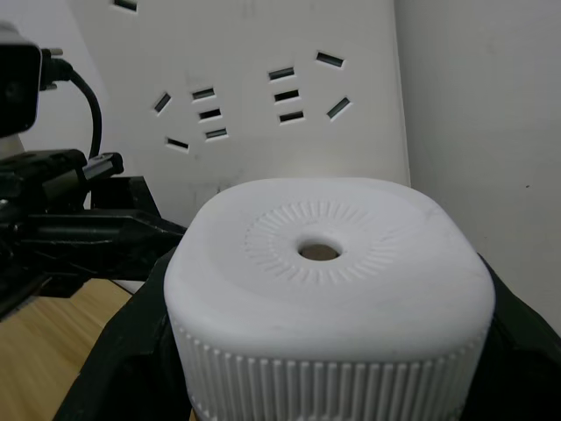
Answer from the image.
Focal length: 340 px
Q: Camera distance of point x=9, y=255?
[a] 0.064 m [b] 0.116 m [c] 0.391 m [d] 0.213 m
A: b
Q: What's the depth to point x=399, y=274?
[a] 0.561 m [b] 0.128 m [c] 0.061 m [d] 0.268 m
A: c
Q: distance from camera to point x=205, y=271?
[a] 0.061 m [b] 0.108 m
A: a
Q: Find the difference in distance from the camera, point x=358, y=150 versus point x=216, y=265.
[a] 0.061 m [b] 0.016 m [c] 0.031 m
A: c
Q: Tell me the distance from the viewpoint to point x=448, y=377.
[a] 0.112 m [b] 0.058 m
A: b
Q: At what distance from the camera does point x=245, y=242 appear?
[a] 0.103 m [b] 0.031 m [c] 0.046 m [d] 0.069 m
A: d
